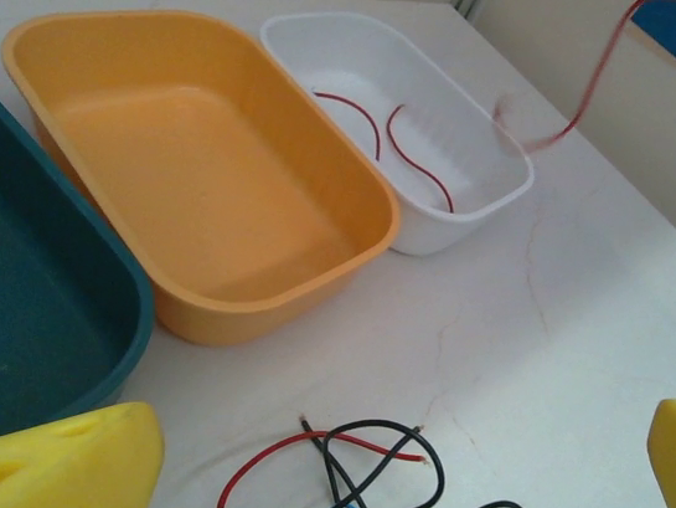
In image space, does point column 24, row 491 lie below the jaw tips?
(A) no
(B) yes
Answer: (B) yes
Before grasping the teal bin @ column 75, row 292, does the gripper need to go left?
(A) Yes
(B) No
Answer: (A) Yes
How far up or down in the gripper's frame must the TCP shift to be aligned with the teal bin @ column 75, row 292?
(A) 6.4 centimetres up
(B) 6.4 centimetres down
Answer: (B) 6.4 centimetres down
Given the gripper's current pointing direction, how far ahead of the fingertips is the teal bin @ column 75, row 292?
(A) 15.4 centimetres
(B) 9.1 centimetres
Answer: (A) 15.4 centimetres
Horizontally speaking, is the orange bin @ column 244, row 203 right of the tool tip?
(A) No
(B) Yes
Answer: (A) No
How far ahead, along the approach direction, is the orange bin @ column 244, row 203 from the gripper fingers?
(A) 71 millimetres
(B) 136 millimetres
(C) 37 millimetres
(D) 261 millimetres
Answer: (D) 261 millimetres
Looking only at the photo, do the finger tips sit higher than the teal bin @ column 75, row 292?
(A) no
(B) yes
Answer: (A) no
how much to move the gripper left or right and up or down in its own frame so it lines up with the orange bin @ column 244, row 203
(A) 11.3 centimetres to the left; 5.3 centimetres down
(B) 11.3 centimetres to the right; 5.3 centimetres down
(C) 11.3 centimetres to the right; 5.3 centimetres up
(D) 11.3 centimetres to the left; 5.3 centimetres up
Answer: (A) 11.3 centimetres to the left; 5.3 centimetres down
